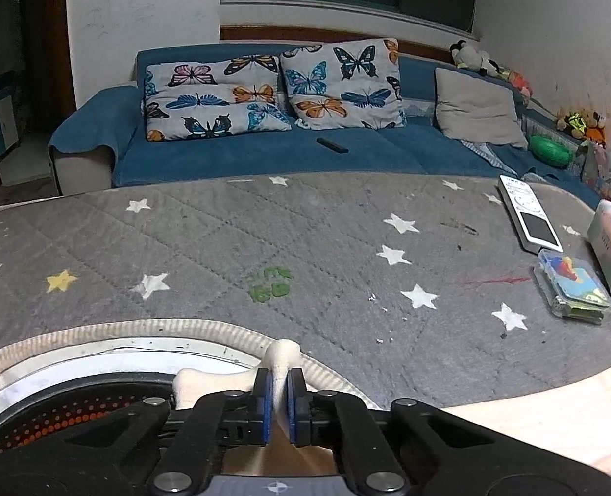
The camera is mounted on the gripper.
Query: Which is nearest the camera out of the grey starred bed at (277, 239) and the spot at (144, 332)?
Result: The spot at (144, 332).
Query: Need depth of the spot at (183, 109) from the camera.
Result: 136.7 centimeters.
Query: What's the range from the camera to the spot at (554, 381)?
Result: 18.1 centimeters.
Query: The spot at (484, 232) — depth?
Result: 31.7 centimeters.
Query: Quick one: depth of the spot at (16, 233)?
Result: 25.7 centimeters.
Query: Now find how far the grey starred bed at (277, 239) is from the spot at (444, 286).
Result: 12.7 centimeters.
